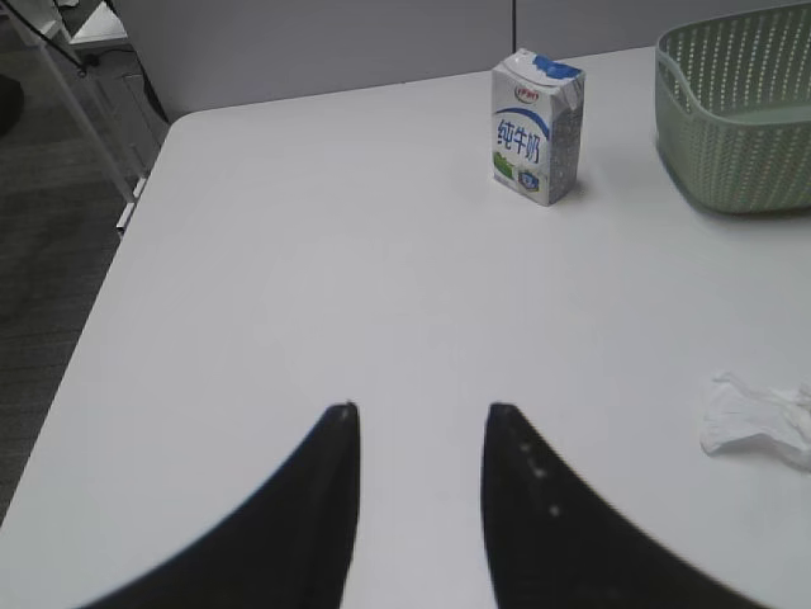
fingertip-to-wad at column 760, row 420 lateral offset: right by 20.0 centimeters
